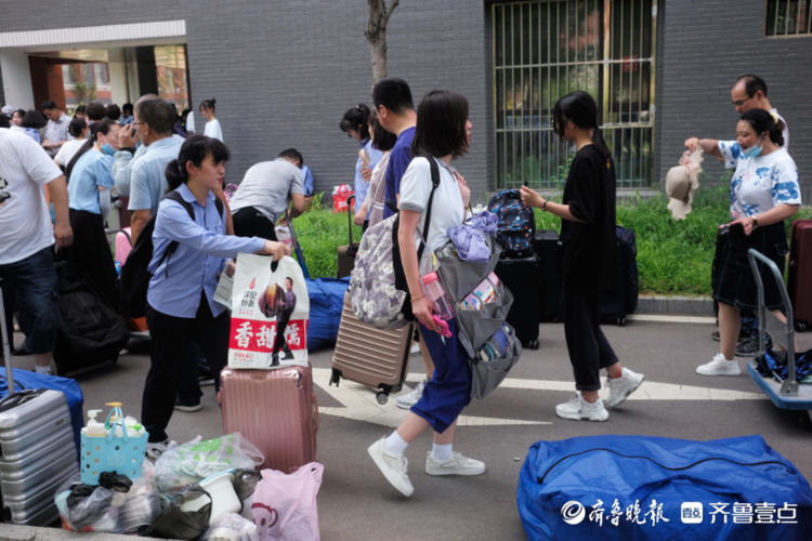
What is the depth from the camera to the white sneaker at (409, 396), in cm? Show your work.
Edge pixels: (396, 403), (425, 383)
Actual size across the view: about 23.8 cm
Size in pixels = sqrt((425 - 396)^2 + (403 - 383)^2) = 35 px
Focal length: about 770 px
Depth = focal length * actual size / size in pixels = 770 * 23.8 / 35 = 523.6 cm
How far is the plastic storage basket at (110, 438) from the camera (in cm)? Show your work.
Edge pixels: (116, 401), (116, 473)
Actual size across the view: about 28.7 cm
Size in pixels = 473 - 401 = 72 px
Depth = focal length * actual size / size in pixels = 770 * 28.7 / 72 = 306.9 cm
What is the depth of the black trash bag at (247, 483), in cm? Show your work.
Edge pixels: (242, 469), (242, 502)
Actual size across the view: about 13.8 cm
Size in pixels = 502 - 469 = 33 px
Depth = focal length * actual size / size in pixels = 770 * 13.8 / 33 = 322.0 cm
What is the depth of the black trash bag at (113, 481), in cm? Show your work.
Edge pixels: (99, 477), (132, 484)
Actual size across the view: about 13.7 cm
Size in pixels = sqrt((132 - 99)^2 + (484 - 477)^2) = 34 px
Depth = focal length * actual size / size in pixels = 770 * 13.7 / 34 = 310.3 cm
